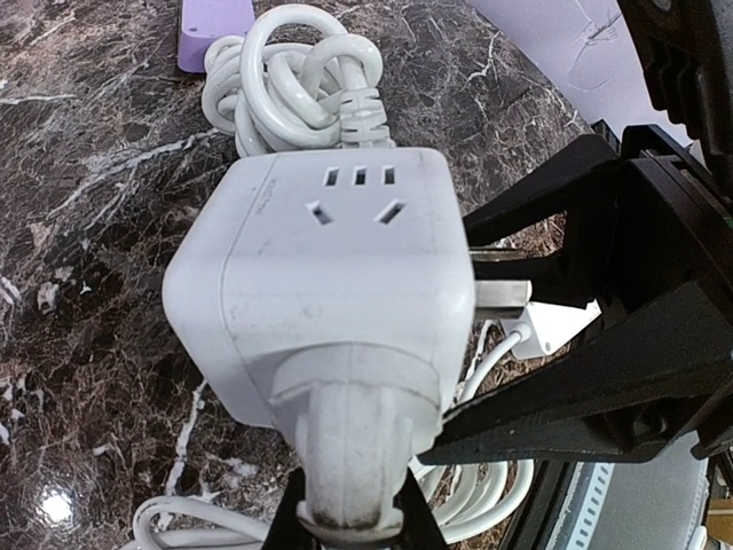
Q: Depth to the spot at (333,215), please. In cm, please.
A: approximately 7.3 centimeters
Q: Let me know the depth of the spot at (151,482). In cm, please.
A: approximately 15.7 centimeters
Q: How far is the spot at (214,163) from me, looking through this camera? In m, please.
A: approximately 0.223 meters
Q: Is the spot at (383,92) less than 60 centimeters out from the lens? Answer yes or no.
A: yes
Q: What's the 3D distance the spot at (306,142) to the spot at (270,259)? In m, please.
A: approximately 0.066 meters
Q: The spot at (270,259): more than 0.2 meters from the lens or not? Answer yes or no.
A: no
